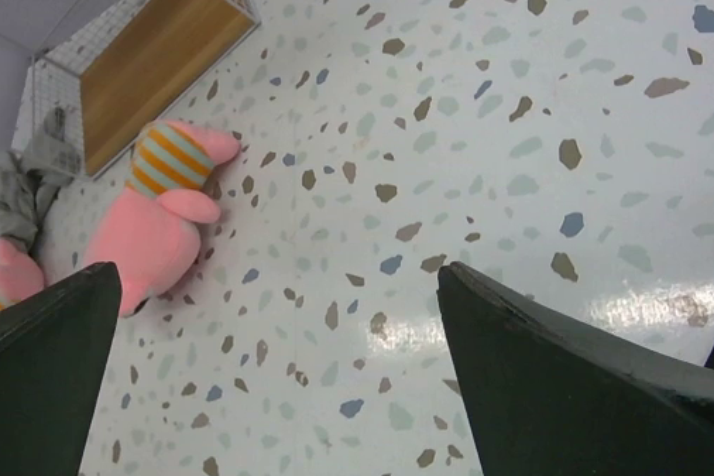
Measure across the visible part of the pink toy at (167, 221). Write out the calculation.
Actual size: about 8.0 cm
Endpoints: (118, 198), (200, 236)
Size in the image = sqrt((200 - 118)^2 + (236 - 198)^2) = 90 px
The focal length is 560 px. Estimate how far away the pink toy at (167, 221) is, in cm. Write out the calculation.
Distance = focal length * actual size / size in the image = 560 * 8.0 / 90 = 49.8 cm
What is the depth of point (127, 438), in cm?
51.7
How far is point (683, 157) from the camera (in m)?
0.301
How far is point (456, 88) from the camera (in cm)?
40.6
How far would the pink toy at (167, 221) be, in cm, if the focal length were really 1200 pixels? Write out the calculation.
Distance = focal length * actual size / size in the image = 1200 * 8.0 / 90 = 106.7 cm
